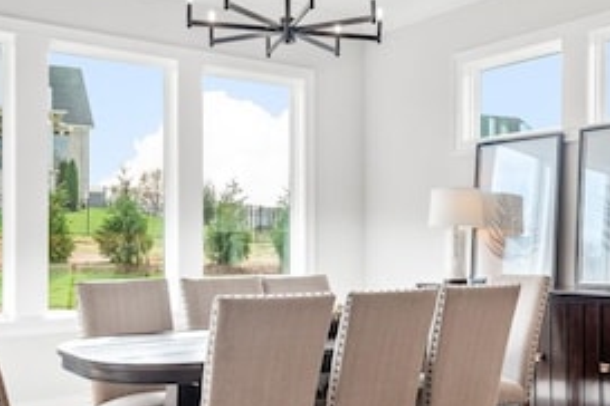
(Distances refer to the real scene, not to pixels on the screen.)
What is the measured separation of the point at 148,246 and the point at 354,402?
295cm

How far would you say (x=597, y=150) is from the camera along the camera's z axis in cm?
455

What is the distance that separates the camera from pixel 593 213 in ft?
14.9

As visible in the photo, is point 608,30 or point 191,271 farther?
point 191,271

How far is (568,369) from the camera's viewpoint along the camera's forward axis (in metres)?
4.15

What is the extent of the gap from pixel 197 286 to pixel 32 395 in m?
1.52

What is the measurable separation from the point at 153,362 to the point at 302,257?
346 cm

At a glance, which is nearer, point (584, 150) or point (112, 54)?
point (584, 150)

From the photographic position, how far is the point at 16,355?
495 centimetres

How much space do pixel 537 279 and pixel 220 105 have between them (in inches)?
117

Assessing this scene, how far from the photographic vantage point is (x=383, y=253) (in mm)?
6247

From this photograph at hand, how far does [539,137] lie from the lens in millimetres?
4961

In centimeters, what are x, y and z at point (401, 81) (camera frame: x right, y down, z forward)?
(74, -93, 616)

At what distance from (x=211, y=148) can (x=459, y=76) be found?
1847 millimetres

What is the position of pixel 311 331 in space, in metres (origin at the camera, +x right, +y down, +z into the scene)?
(0.03, 0.43, 2.69)

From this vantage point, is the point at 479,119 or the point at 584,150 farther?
the point at 479,119

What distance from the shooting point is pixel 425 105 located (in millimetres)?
5917

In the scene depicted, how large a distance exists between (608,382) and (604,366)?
8 centimetres

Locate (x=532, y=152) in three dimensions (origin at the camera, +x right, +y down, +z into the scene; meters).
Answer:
(1.44, -0.31, 4.99)

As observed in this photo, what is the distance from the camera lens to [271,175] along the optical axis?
620 centimetres

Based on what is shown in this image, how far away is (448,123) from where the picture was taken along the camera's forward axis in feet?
18.8
